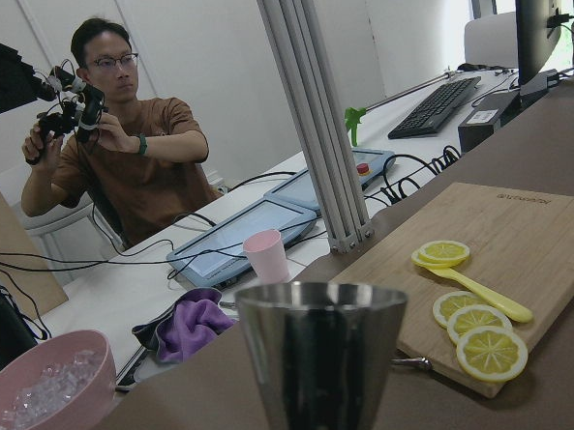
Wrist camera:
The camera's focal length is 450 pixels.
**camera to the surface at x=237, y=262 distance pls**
34.9 in.

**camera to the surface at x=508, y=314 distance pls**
16.9 in.

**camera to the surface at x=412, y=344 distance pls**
17.5 in.

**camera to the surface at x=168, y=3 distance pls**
93.5 in.

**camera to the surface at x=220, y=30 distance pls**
101.7 in.

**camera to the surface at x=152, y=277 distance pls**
39.6 in.

